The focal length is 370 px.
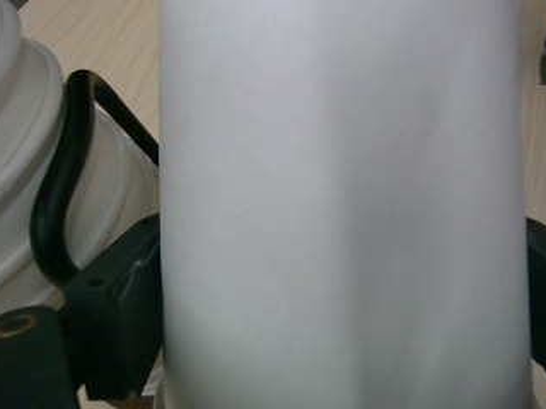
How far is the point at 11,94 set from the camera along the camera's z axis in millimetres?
82

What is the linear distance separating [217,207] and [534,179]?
0.662ft

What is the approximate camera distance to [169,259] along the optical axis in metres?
0.070

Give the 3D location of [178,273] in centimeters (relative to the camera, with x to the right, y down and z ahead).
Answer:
(-1.7, 1.2, 6.8)

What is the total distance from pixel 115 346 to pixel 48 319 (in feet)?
0.038

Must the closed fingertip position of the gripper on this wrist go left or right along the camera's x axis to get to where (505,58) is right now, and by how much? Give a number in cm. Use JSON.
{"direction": "right", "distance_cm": 2.2}

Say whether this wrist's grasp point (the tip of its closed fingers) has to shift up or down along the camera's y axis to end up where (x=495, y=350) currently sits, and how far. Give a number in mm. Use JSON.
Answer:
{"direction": "down", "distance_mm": 17}

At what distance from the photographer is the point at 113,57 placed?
0.359 meters

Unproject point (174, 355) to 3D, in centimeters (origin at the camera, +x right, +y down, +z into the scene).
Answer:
(-1.8, 2.8, 7.1)

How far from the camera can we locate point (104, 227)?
104mm

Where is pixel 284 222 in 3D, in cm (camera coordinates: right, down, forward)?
(0.2, 0.3, 5.7)

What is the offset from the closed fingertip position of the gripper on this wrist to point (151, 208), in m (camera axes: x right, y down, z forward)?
(-0.055, -0.006, 0.006)

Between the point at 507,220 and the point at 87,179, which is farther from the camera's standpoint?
the point at 87,179

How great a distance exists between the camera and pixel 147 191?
122mm

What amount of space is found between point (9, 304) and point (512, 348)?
10.9cm

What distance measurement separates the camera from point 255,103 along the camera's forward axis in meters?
0.057

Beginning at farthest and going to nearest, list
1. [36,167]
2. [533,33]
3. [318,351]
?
1. [533,33]
2. [36,167]
3. [318,351]

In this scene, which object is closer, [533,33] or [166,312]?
[166,312]

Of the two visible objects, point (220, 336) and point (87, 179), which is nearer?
point (220, 336)

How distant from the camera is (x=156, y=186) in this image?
128 mm

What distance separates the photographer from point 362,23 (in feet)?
0.173

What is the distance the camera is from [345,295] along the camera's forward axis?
5.6 cm

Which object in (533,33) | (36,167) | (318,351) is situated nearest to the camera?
(318,351)

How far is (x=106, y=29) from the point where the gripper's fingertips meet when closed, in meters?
0.389

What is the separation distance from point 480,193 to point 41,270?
9.1 centimetres
